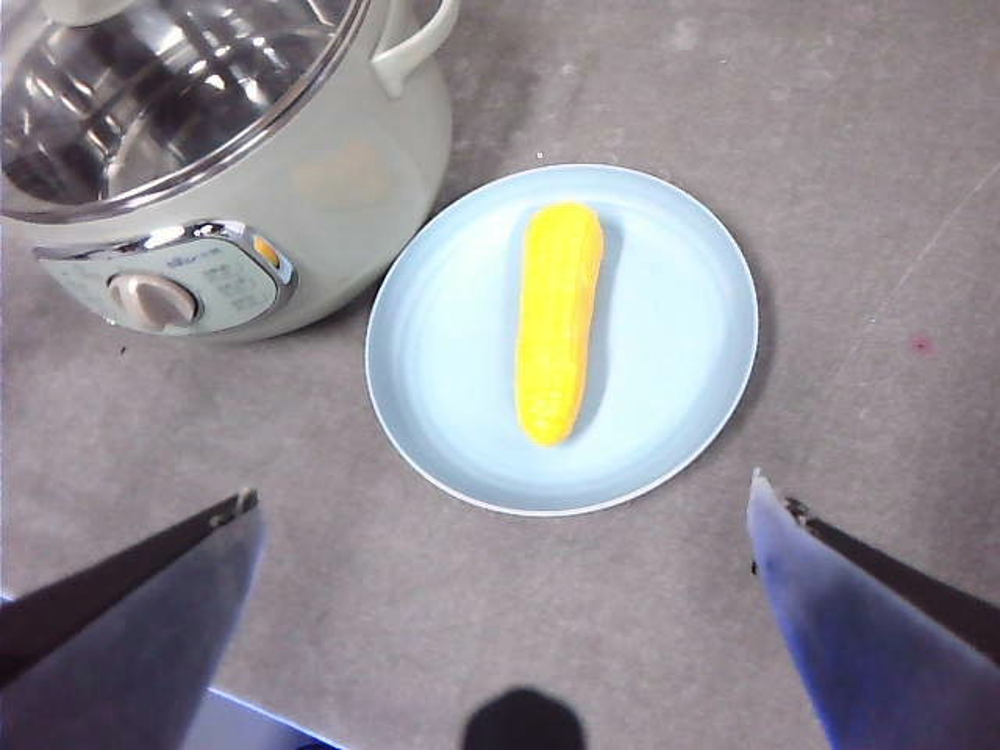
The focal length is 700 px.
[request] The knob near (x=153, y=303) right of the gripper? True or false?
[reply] False
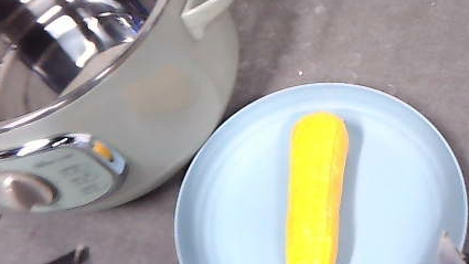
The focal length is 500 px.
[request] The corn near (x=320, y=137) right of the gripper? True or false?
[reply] True
